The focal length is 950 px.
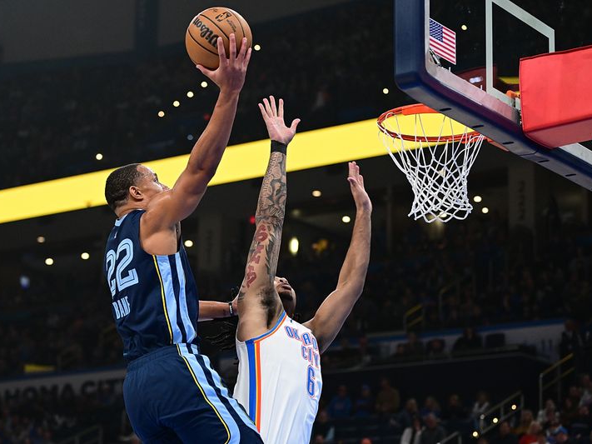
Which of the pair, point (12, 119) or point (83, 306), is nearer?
point (12, 119)

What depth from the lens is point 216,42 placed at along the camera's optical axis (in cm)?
376

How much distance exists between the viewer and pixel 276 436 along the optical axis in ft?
13.1

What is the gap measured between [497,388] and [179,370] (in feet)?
38.7

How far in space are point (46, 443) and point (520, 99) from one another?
14539 millimetres

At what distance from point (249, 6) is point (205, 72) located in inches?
438

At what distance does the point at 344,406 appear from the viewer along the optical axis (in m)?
14.6

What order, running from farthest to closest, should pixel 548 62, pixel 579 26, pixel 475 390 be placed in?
pixel 475 390 → pixel 579 26 → pixel 548 62

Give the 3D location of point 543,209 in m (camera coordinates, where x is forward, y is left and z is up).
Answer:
(18.69, -4.84, 0.24)

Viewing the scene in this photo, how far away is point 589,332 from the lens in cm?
1416

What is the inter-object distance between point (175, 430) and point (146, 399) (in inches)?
5.9

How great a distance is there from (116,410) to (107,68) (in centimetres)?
625

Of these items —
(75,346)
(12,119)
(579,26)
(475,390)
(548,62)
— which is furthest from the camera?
(75,346)

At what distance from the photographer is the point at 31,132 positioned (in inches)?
675

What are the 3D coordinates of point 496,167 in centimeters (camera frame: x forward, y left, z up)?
(1943, -409, 112)

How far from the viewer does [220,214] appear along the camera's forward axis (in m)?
22.2

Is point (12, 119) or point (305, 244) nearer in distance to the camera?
point (12, 119)

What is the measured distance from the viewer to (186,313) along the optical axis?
3.53 meters

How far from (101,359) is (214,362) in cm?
338

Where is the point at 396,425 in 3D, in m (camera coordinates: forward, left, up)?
(13.43, -1.42, -2.86)

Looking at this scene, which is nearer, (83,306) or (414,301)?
(414,301)

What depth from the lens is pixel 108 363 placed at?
19.5 m

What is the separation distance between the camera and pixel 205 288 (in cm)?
2054
